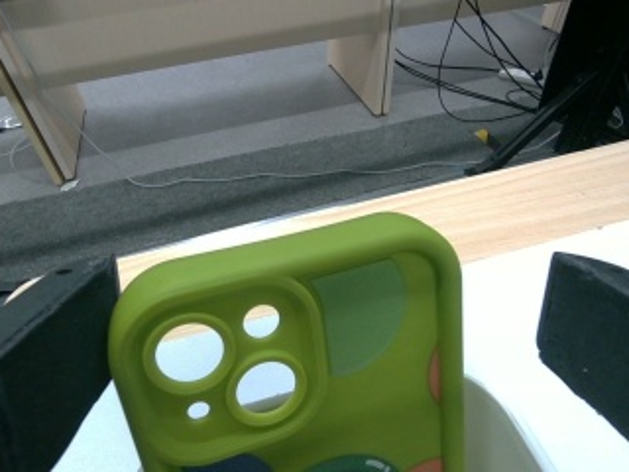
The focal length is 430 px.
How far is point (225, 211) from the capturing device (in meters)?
1.346

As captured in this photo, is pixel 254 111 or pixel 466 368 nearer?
pixel 466 368

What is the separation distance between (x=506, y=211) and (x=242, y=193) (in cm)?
115.1

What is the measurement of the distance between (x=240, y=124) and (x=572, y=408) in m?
1.657

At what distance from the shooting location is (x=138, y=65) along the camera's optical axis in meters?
1.313

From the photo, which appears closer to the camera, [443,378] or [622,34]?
[443,378]

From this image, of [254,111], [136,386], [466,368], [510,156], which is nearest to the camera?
[136,386]

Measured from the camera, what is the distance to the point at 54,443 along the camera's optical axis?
62 mm

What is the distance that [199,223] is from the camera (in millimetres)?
1316

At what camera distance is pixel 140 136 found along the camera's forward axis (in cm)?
169.2

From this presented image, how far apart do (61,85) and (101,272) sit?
58.73 inches

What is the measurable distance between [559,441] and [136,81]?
2.268 metres

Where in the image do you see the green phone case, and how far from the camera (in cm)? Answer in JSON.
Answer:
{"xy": [303, 345], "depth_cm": 7.9}

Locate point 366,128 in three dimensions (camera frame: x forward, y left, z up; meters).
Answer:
(1.653, -0.198, 0.413)

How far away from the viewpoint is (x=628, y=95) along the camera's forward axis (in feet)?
3.936

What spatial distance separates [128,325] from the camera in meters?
0.071

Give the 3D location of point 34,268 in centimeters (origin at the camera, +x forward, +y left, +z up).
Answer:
(119.6, 81.6, -9.4)

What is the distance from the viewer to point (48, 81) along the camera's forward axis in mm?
1260
